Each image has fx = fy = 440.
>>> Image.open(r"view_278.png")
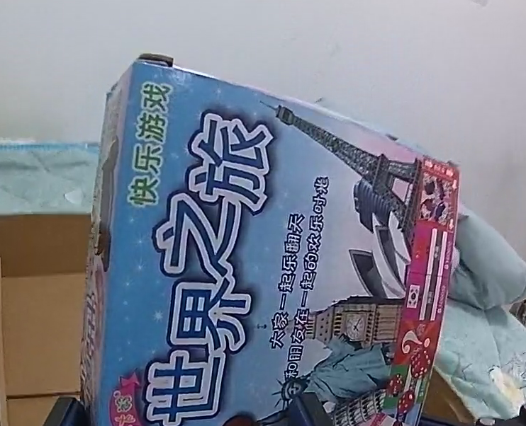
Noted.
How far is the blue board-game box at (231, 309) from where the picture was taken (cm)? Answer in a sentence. The camera is 10.4 cm from the blue board-game box at (231, 309).
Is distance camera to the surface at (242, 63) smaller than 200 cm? Yes.
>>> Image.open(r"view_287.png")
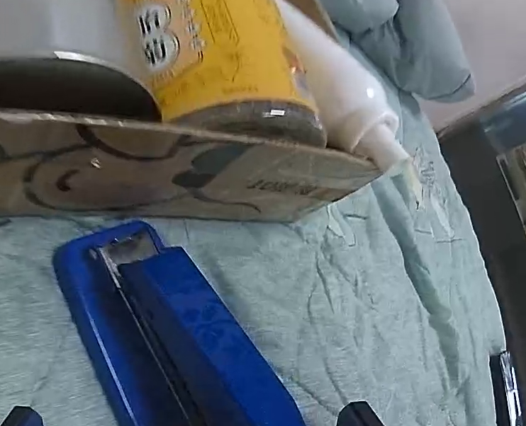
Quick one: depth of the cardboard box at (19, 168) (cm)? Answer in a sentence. It's roughly 12.5 cm from the lens.
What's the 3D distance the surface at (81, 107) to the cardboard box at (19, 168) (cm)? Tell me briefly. Best guess: 3.0 cm.
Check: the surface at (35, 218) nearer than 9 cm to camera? No.
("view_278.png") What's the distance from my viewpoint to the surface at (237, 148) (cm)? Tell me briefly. Close to 10.4 cm.
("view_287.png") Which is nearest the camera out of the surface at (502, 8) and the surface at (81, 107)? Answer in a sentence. The nearer one is the surface at (81, 107).
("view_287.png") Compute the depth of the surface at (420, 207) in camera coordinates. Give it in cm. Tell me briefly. Depth: 48.2 cm.
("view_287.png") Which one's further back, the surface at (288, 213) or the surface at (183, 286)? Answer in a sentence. I think the surface at (288, 213).
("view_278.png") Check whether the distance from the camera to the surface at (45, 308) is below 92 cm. Yes.
